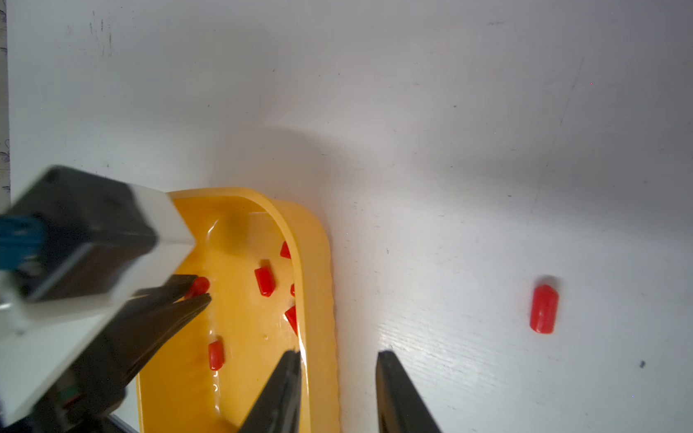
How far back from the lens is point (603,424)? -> 6.5 in
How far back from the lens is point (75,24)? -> 12.6 in
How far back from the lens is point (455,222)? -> 7.3 in
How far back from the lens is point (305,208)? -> 8.4 in
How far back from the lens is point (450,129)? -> 7.1 in
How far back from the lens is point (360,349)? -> 8.4 in
